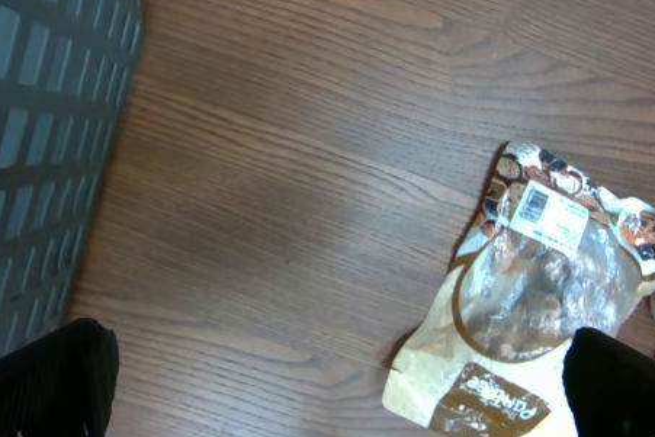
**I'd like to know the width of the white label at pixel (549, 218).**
I'd put it at 0.048 m.

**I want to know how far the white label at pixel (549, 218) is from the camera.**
The white label at pixel (549, 218) sits about 0.347 m away.

